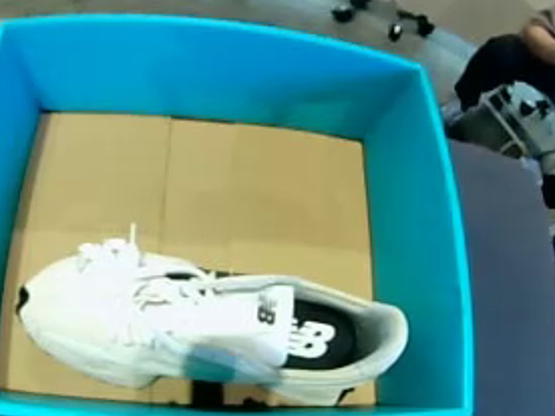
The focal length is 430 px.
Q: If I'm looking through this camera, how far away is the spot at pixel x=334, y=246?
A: The spot at pixel x=334, y=246 sits about 422 mm away.
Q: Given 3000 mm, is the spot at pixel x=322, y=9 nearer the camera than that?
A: Yes.
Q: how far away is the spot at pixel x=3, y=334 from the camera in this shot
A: 302 mm.
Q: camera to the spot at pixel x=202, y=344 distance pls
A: Looks like 254 mm.
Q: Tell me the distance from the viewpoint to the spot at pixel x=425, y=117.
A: About 354 mm from the camera.
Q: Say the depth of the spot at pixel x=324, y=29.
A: About 1745 mm from the camera.
